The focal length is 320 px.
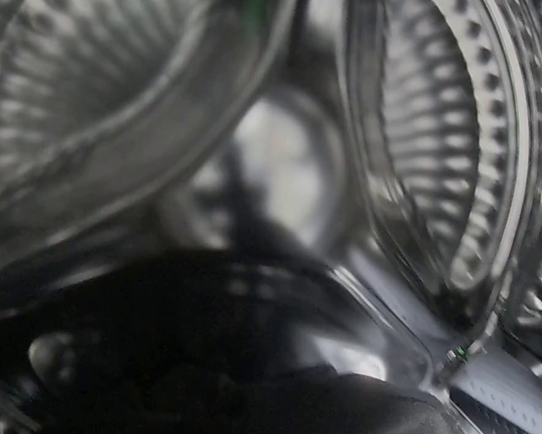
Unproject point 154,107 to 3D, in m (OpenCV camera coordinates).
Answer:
(-0.054, -0.052, 0.142)

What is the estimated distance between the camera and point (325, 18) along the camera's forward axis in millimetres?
148

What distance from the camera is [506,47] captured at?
21.9cm

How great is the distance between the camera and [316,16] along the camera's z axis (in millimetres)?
147

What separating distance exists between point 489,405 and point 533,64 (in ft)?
0.908

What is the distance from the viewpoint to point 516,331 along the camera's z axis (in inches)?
8.92

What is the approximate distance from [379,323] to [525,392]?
0.128 meters

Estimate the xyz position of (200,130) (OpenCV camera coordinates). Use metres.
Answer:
(-0.032, -0.040, 0.145)

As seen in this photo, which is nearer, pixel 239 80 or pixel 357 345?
pixel 239 80

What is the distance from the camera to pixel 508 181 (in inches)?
10.02

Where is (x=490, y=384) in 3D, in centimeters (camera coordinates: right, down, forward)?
(17.1, 12.4, 19.1)

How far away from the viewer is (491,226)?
10.19 inches

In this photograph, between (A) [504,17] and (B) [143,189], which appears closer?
(B) [143,189]

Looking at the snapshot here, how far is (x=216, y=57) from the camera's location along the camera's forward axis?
142 mm

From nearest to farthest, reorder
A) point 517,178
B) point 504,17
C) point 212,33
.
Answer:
1. point 212,33
2. point 504,17
3. point 517,178

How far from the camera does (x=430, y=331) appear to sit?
9.52 inches

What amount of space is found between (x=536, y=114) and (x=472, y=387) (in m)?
0.238

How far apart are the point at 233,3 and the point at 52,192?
0.426 ft

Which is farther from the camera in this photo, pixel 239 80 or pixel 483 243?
pixel 483 243

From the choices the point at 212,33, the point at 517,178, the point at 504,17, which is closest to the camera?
the point at 212,33

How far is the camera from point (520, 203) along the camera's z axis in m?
0.244

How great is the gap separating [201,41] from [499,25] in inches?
9.65

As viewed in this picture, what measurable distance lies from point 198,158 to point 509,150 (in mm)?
277
